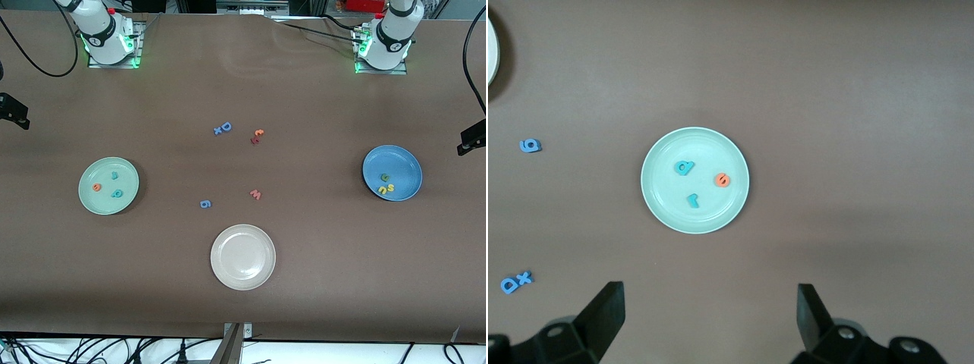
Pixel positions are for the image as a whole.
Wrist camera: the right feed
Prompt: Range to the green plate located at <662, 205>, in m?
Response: It's about 0.559 meters away.

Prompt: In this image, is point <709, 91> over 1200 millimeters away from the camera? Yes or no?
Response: no

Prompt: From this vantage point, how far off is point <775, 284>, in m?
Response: I'd estimate 0.592 meters.

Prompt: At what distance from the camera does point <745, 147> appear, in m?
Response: I'd say 0.555 meters.

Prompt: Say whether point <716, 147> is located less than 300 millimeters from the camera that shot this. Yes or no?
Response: no

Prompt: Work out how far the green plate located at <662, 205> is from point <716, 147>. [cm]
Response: It comes to 15.0 centimeters.

